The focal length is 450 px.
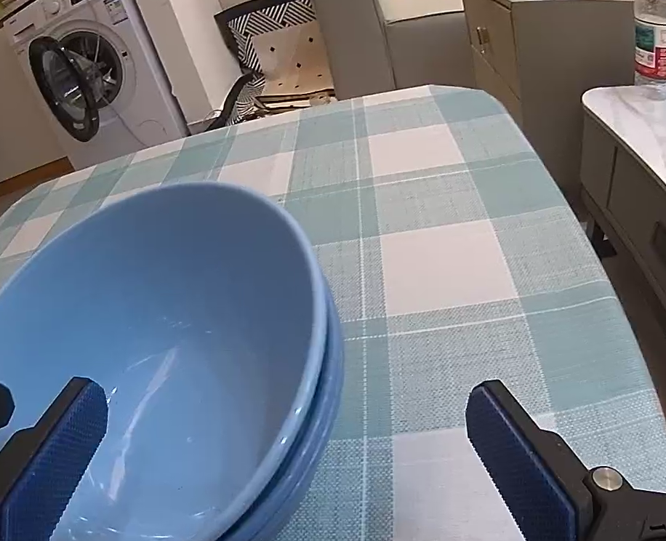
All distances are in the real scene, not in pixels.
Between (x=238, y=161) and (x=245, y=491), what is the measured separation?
393 millimetres

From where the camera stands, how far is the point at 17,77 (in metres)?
1.53

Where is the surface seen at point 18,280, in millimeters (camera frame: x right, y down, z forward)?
(-148, 6, 173)

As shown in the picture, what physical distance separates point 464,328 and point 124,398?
17.7cm

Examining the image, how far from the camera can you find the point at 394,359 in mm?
227

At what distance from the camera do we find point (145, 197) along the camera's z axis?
0.617ft

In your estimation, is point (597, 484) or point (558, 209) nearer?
point (597, 484)

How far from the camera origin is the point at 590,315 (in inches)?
8.38

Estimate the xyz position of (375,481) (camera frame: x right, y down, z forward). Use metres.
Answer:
(0.020, 0.092, 0.181)

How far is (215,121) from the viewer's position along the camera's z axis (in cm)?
165.3

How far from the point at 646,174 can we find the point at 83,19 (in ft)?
5.83

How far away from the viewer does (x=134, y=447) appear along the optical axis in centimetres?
18.0

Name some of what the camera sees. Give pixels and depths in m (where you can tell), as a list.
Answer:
- water bottle (654, 31)
- nested bowls (156, 377): 0.199 m

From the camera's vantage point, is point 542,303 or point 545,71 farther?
point 545,71

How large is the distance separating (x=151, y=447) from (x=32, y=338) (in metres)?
0.08

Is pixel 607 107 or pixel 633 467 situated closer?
pixel 633 467

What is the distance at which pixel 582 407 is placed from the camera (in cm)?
17.9

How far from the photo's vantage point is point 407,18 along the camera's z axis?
1143 mm
